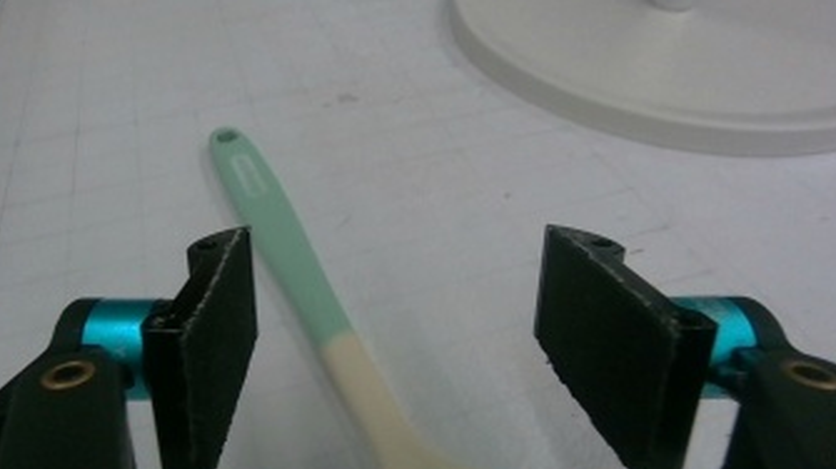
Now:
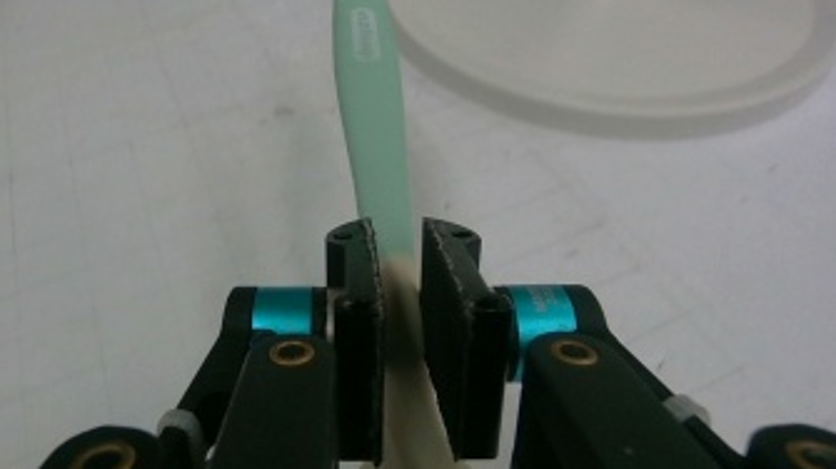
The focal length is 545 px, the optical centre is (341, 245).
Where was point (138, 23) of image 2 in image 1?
[213, 14]
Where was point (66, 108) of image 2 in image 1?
[137, 78]
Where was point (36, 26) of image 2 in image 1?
[117, 9]
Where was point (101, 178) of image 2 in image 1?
[163, 139]
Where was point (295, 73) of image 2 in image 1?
[361, 67]
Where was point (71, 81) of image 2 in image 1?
[144, 56]
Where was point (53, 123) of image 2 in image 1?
[123, 89]
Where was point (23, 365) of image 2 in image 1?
[67, 296]
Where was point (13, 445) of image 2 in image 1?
hidden
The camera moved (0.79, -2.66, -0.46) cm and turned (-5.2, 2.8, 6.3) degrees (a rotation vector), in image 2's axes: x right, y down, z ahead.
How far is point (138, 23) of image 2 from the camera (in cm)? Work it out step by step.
Match in image 1: (213, 14)
Lens distortion: small
With the camera's turn undone = (213, 14) rotated by (5.2, -2.8, -6.3) degrees = (149, -32)
Disparity in y = -32 − 23 = -55 px
Pixels from centre = -32 − 245 = -277 px
Depth = (focal length × move down − pixels from centre × move ahead) / disparity = (545 × (-2.66) − (-277) × (-0.46)) / (-55) = (-1449.7 − 127.42) / (-55) = -1577.12 / (-55) = 28.7 cm
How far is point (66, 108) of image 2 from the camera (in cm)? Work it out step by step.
Match in image 1: (137, 78)
Lens distortion: small
With the camera's turn undone = (137, 78) rotated by (5.2, -2.8, -6.3) degrees = (78, 45)
Disparity in y = 45 − 108 = -63 px
Pixels from centre = 45 − 245 = -200 px
Depth = (focal length × move down − pixels from centre × move ahead) / disparity = (545 × (-2.66) − (-200) × (-0.46)) / (-63) = (-1449.7 − 92) / (-63) = -1541.7 / (-63) = 24.5 cm
